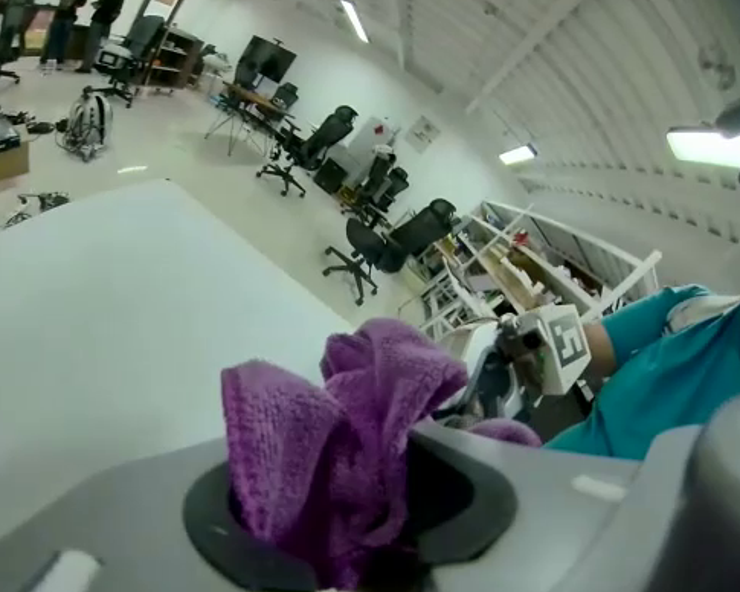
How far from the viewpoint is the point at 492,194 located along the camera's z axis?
437.5 centimetres

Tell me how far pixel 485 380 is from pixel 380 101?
5044 millimetres

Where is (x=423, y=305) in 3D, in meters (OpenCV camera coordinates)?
(0.777, 0.141, 3.345)

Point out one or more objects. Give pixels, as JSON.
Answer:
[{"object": "bunched purple cloth", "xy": [334, 434]}]

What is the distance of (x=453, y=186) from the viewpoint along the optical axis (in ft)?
14.211

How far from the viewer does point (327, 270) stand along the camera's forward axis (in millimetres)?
2097

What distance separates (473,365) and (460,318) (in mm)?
1830

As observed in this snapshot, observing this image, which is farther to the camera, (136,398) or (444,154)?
(444,154)

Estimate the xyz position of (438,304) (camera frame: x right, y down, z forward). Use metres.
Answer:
(0.986, 0.116, 3.288)

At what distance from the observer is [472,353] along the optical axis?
0.660 feet

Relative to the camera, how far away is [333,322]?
451 millimetres

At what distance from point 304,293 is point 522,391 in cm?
38.5

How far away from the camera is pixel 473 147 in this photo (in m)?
3.952

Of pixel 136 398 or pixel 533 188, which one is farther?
pixel 533 188

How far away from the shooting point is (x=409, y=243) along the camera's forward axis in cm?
200.6

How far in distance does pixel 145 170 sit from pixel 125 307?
2176 millimetres

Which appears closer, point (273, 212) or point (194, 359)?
point (194, 359)

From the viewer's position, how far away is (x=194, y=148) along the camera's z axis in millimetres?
1920
